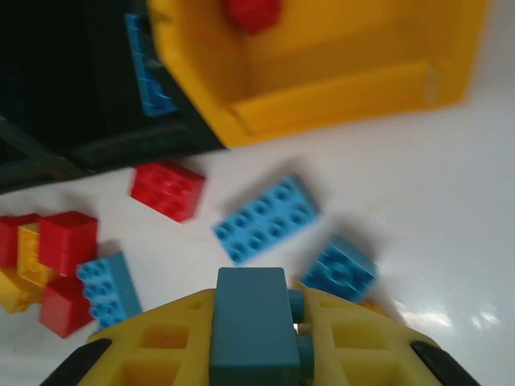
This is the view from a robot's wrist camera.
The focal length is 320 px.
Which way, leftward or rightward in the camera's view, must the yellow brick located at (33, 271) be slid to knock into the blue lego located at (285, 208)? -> rightward
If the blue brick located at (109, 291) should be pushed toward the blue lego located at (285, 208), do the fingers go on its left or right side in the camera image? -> left
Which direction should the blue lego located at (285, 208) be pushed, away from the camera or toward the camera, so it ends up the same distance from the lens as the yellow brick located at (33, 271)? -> away from the camera
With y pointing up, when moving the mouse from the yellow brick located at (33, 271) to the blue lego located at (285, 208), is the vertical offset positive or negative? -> positive
